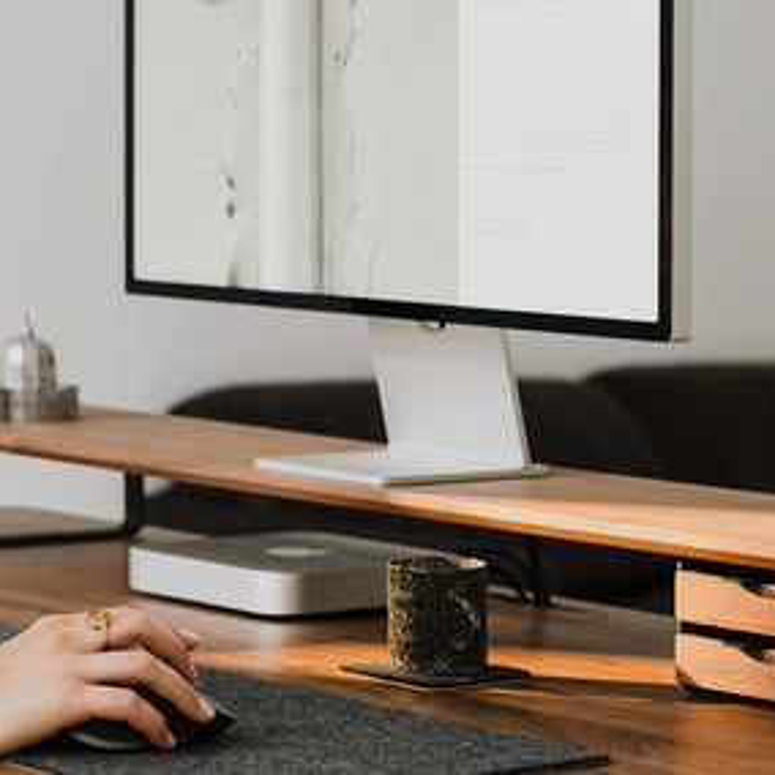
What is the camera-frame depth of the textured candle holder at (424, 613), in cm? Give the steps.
Edge pixels: (341, 670), (522, 670)
Real size parallel to the image plane ≈ 12.4 cm
Size in pixels = 522 - 341 = 181 px
Focal length ≈ 2520 px
Depth = focal length × real size / size in pixels = 2520 × 12.4 / 181 = 172.6 cm
